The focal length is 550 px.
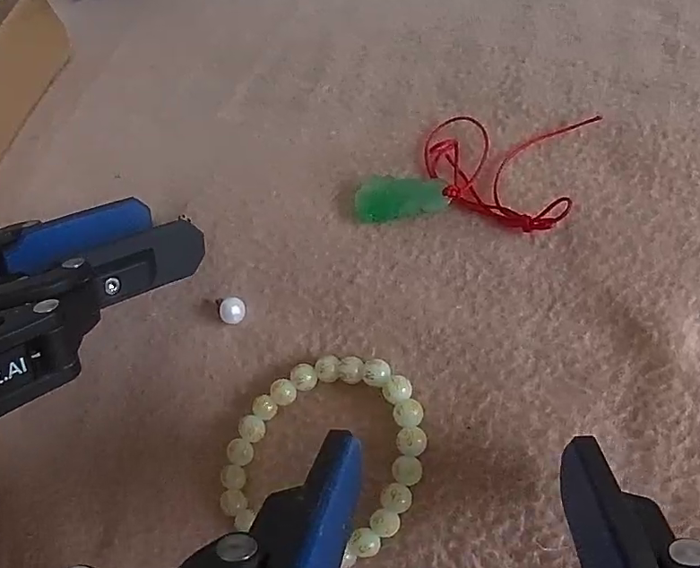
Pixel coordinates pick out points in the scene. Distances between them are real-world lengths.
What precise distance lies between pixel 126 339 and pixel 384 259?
0.324 feet

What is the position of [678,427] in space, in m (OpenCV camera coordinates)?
(0.081, 0.037, 0.117)

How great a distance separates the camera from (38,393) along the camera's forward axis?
112mm

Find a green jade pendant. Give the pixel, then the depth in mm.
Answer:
(399, 198), 176 mm

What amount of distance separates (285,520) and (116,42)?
1.146 ft

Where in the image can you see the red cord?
[494, 179]

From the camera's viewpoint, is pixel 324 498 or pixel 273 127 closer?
pixel 324 498

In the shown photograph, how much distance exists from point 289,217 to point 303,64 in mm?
89

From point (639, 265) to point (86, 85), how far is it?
0.326m

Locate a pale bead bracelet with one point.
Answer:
[410,441]

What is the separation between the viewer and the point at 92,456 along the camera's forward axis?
0.171 metres

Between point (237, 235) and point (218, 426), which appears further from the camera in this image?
point (237, 235)

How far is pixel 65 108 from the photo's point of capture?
11.86 inches

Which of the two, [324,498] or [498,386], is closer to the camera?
[324,498]

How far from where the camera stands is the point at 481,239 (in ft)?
0.532

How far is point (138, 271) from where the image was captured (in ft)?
0.529

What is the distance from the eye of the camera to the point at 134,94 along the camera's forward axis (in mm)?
275

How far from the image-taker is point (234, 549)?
7.8 cm

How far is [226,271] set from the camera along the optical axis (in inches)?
7.41

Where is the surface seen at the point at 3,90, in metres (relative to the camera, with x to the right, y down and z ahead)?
(-0.232, -0.124, 0.292)
